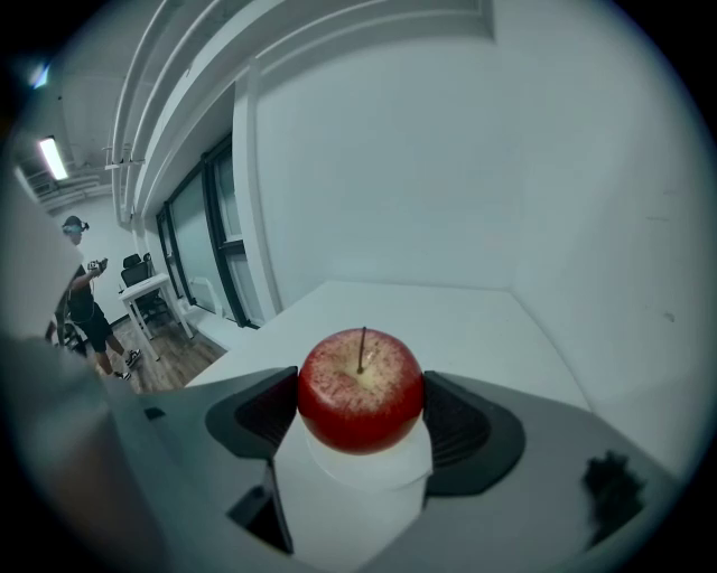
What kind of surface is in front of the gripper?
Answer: A plain white tabletop
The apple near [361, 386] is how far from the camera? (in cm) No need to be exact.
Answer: I'd say 7 cm.
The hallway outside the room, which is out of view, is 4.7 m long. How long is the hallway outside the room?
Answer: The hallway is 4.7 m long.
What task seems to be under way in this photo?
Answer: A gripper is picking up or putting down a piece of fruit.
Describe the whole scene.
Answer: A gripper with dark fingers holds a red apple above a white surface, with a round white item beneath it. Plain white walls stand behind, and dark-framed windows are to the left. Further off on the left, a person in dark clothes stands near a white table and a black chair.
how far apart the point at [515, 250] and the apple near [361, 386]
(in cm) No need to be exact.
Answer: Around 56 cm.
